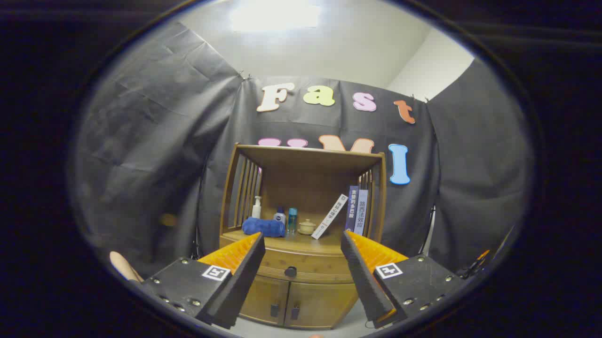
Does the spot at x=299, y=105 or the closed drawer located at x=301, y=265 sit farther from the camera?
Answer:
the spot at x=299, y=105
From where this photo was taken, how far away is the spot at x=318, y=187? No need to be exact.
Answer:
33 inches
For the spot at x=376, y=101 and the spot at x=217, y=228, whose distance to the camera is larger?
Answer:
the spot at x=376, y=101
